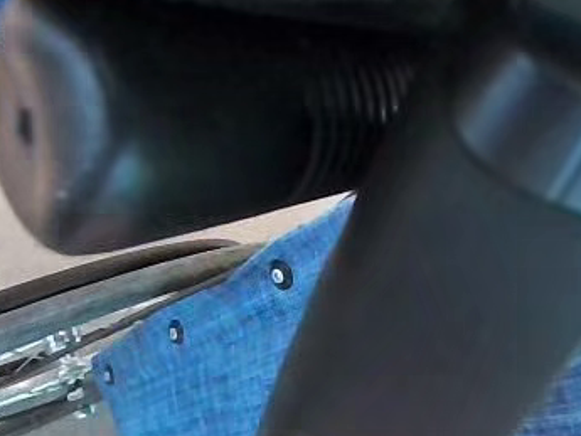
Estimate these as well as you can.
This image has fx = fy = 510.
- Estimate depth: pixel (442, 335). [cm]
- 6.4 cm
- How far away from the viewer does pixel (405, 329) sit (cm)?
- 6.5 cm
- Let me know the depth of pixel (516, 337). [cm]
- 6.1 cm
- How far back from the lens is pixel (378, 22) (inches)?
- 2.5 in
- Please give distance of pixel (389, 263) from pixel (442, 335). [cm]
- 1.1 cm
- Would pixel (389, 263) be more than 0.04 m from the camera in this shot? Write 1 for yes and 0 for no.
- 1
